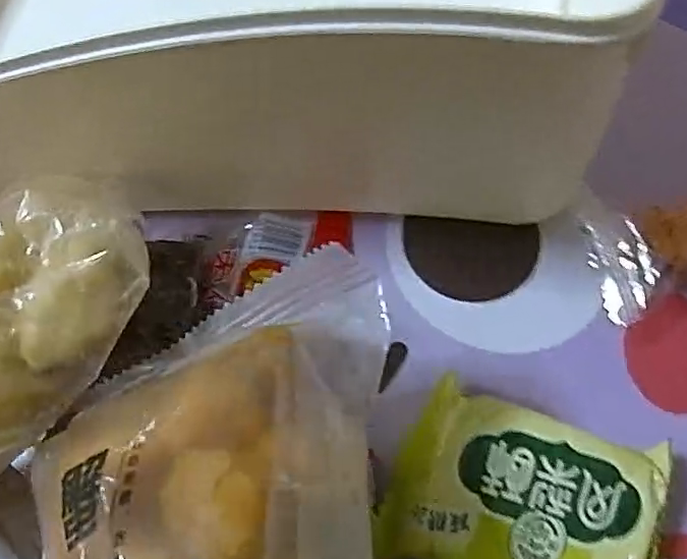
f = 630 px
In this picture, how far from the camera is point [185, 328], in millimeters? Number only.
164

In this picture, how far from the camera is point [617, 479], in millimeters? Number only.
129

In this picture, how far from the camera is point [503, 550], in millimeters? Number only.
128

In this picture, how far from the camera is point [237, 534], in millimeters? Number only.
87

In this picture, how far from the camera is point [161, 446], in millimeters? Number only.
100

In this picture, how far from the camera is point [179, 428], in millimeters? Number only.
100

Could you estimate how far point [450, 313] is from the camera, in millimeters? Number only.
171

